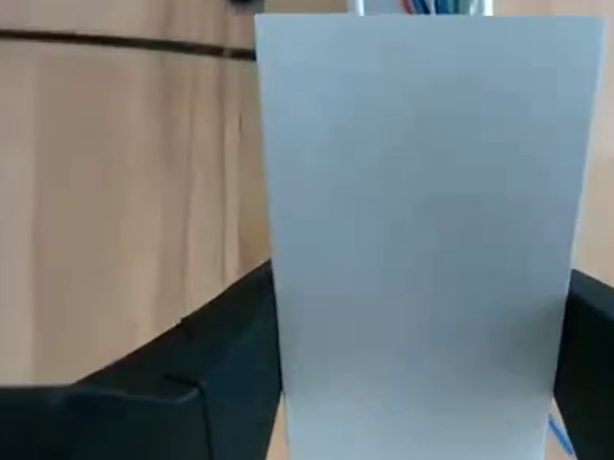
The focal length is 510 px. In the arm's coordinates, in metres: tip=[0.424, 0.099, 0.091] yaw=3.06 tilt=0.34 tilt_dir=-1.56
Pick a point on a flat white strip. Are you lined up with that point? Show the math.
Flat white strip: pixel (426, 231)
Going straight down, the gripper lands at: (427, 285)
Offset right in the picture ~ -0.002 m
Offset up in the picture ~ 0.014 m
Picture right, in the arm's axes = (cos(yaw), sin(yaw)) = (cos(3.06), sin(3.06)) = (-0.997, 0.082)
Picture up, in the arm's axes = (-sin(yaw), cos(yaw)) = (-0.082, -0.997)
Move = offset right * picture right + offset up * picture up = -0.002 * (-0.997, 0.082) + 0.014 * (-0.082, -0.997) = (0.001, -0.014) m
Goal = tip + move = (0.424, 0.099) + (0.001, -0.014) = (0.425, 0.085) m
Distance to move = sqrt(0.001**2 + (-0.014)**2) = 0.014 m
Lined up (within 0.02 m)? 0.014 < 0.02, so yes
